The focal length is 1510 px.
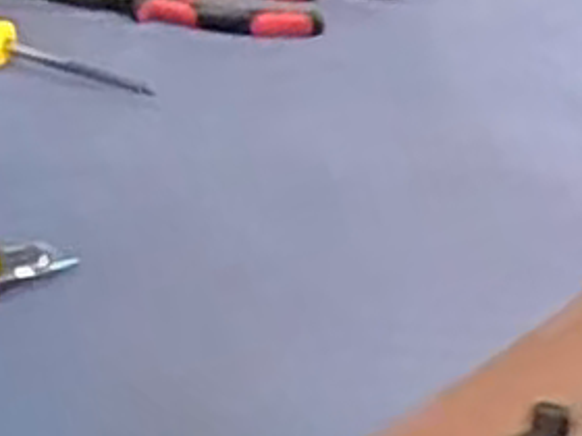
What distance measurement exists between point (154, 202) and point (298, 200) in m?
0.075

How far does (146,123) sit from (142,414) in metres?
0.193

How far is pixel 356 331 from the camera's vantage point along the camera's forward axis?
0.714m

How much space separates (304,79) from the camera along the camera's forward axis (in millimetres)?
839

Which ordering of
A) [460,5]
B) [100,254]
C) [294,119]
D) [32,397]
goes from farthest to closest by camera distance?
[460,5] → [294,119] → [100,254] → [32,397]

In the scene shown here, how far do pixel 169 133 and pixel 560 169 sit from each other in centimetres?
20.7

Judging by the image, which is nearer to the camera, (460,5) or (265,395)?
(265,395)

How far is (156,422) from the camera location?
0.644m

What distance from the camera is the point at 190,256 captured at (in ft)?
2.371

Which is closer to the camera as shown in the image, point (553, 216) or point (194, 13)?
point (553, 216)

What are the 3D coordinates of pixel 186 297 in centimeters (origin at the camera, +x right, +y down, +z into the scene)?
(-4.9, 3.7, 70.5)

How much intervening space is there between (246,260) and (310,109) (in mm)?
123

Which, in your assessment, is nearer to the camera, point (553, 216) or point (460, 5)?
point (553, 216)

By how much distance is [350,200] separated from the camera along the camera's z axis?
77.0 cm

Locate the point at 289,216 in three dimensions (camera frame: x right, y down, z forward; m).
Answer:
(-0.001, -0.001, 0.754)

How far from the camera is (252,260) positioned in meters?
0.731

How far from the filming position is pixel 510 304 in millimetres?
738

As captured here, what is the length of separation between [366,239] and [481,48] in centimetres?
17.8

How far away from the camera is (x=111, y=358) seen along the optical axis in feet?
2.195

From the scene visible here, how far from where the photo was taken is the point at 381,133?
0.809m

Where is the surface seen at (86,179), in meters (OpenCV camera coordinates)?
(-0.100, -0.019, 0.736)

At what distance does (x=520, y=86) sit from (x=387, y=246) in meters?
0.154

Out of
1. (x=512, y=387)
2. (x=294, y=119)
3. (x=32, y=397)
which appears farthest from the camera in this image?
(x=294, y=119)
